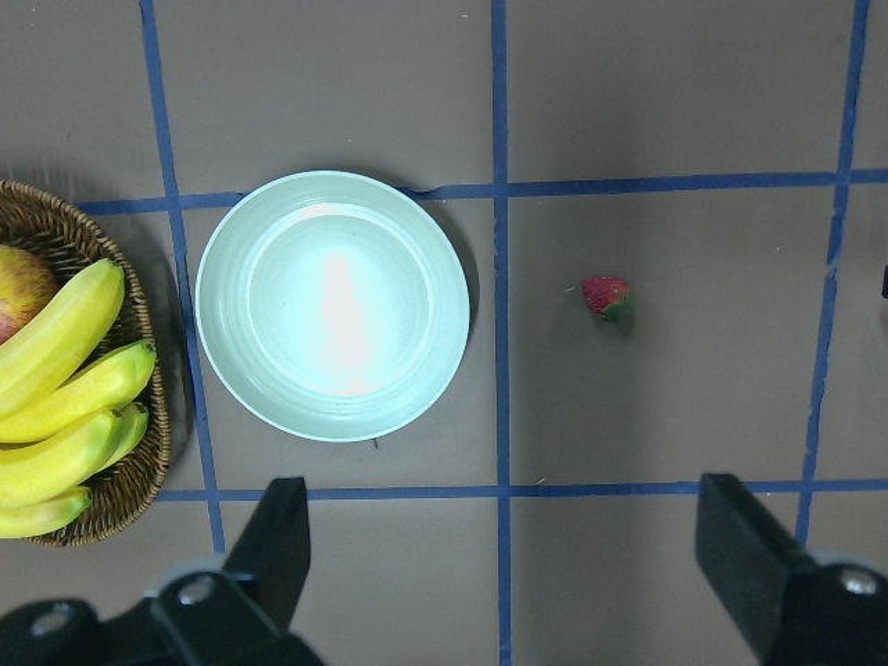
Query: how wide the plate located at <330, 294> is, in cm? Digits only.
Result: 19.4
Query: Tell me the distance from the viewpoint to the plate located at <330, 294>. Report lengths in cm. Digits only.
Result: 47.7
